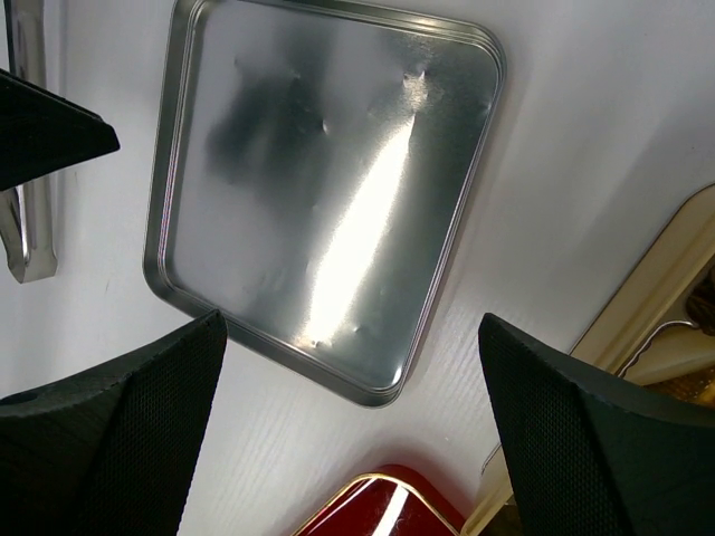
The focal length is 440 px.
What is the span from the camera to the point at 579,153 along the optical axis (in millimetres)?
172

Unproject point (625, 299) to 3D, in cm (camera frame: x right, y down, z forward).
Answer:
(10.1, 1.2, 16.4)

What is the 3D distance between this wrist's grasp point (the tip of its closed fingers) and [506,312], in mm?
84

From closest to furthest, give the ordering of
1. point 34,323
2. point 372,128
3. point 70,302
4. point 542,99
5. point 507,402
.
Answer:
point 507,402 → point 542,99 → point 372,128 → point 70,302 → point 34,323

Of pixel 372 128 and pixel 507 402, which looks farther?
pixel 372 128

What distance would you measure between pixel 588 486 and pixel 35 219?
0.383 meters

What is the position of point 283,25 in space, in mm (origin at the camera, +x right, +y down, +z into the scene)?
(-38, -121, 217)

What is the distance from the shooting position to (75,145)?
0.202 m

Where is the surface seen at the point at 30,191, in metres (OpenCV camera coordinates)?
(-0.239, -0.055, 0.315)

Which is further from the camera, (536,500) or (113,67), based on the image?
(113,67)

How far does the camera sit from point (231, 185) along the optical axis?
9.85 inches

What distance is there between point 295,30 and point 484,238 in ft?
0.450

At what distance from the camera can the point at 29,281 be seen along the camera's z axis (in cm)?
36.6

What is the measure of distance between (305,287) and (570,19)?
0.558 ft

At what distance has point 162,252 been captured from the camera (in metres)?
0.286

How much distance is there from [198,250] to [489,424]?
0.638ft

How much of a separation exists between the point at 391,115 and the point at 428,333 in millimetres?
105

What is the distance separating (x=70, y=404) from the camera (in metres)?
0.070

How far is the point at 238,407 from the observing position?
28.4 cm

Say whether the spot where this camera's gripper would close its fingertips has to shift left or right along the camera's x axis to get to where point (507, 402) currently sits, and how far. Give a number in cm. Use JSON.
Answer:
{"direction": "right", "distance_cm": 4.3}

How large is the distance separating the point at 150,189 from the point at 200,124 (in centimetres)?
6.0

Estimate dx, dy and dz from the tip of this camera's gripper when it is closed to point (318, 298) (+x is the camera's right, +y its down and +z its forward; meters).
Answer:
(-0.019, -0.001, 0.089)

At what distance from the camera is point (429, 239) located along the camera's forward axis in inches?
8.07

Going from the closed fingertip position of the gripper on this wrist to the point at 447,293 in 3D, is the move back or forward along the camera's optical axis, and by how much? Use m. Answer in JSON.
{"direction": "forward", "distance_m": 0.057}

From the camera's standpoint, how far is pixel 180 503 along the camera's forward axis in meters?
0.110

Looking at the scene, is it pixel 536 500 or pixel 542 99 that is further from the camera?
pixel 542 99

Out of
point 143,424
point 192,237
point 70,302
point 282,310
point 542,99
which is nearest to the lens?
point 143,424
